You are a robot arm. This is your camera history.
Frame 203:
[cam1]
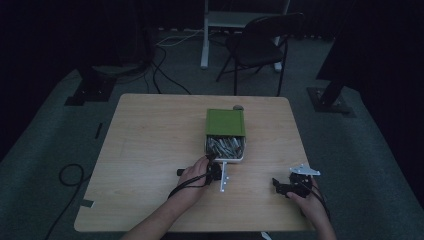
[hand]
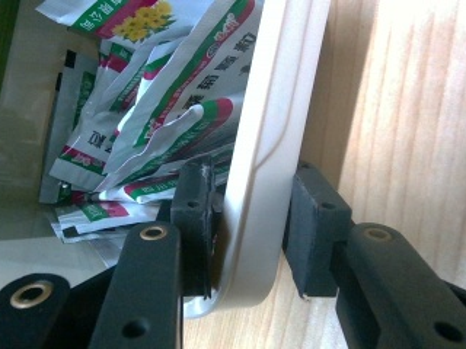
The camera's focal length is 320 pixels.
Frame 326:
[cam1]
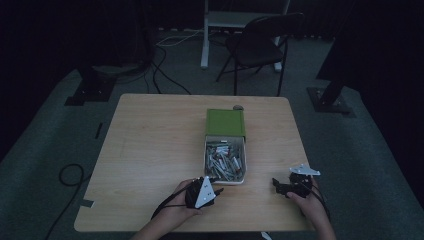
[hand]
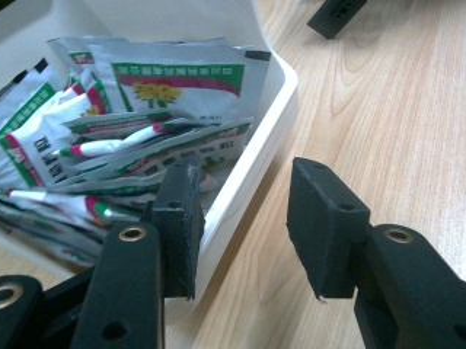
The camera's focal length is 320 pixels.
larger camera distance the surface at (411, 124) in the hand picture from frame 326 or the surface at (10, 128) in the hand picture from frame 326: the surface at (411, 124) in the hand picture from frame 326
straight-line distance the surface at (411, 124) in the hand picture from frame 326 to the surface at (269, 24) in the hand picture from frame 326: 18.8 centimetres
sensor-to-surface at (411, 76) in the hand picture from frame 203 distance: 11.1 centimetres
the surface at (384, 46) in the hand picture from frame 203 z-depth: 12.1 centimetres
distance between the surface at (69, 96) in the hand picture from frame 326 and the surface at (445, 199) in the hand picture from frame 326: 20.1 centimetres
